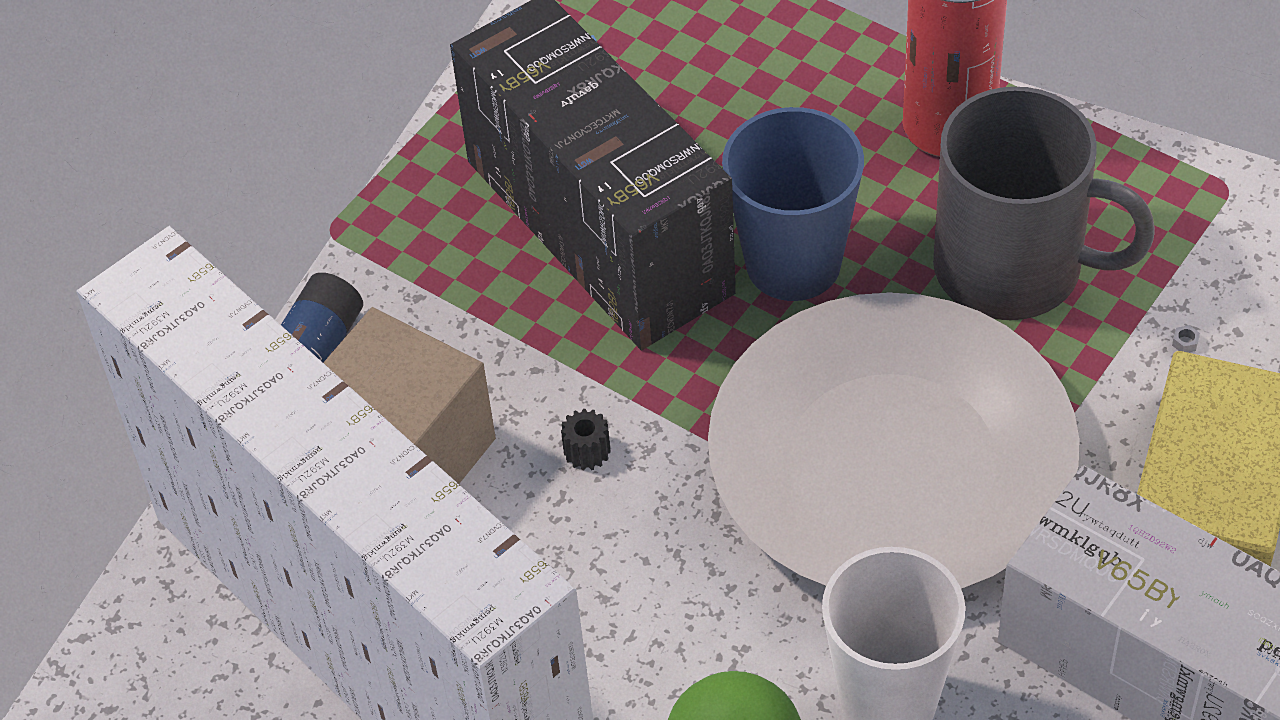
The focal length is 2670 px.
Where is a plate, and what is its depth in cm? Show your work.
Location: (891, 436)
Opposite edges: (708, 435), (1078, 443)
Size in the image = sqrt((1078 - 708)^2 + (443 - 435)^2) = 370 px
Real size ≈ 19.0 cm
Depth = focal length * real size / size in the image = 2670 * 19.0 / 370 = 137.1 cm
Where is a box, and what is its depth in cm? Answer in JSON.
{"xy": [326, 508], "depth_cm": 115.6}
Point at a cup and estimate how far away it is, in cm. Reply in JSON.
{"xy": [893, 628], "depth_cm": 129.5}
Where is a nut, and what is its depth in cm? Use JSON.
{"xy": [1186, 333], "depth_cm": 142.8}
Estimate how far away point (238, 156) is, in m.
2.79
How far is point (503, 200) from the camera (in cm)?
150.9
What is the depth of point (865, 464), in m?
1.39
